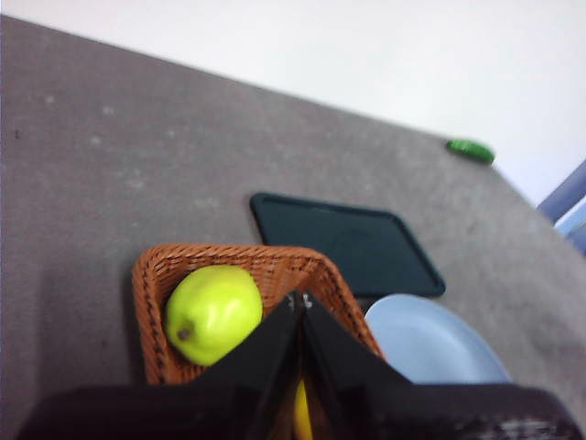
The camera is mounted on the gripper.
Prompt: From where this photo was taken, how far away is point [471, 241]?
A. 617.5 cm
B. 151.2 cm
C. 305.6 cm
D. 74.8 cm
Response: D.

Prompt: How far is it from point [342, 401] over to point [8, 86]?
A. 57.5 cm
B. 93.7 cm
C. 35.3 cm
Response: A.

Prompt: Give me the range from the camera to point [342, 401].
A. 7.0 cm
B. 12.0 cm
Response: A.

